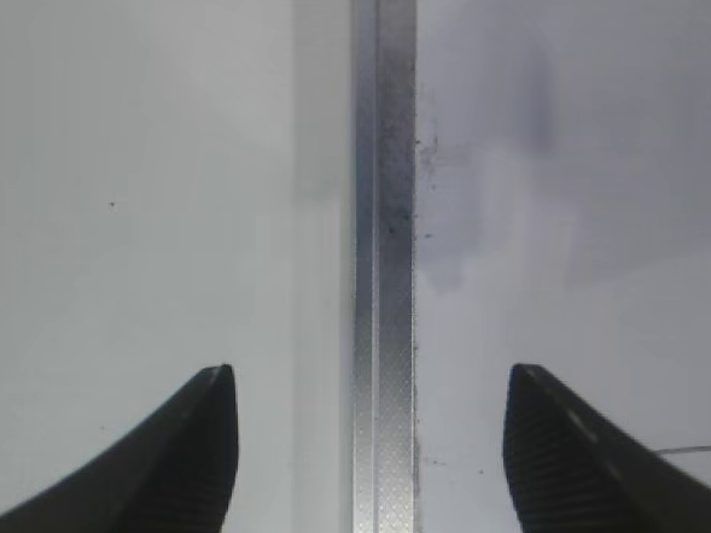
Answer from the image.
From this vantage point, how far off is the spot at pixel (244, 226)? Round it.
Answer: 17 cm.
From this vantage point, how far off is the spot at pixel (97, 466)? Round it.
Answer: 8 cm.
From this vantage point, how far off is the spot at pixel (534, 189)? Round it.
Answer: 17 cm.
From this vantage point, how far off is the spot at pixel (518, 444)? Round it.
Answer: 11 cm.
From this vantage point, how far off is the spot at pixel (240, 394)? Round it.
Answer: 17 cm.
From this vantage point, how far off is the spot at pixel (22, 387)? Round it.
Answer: 17 cm.
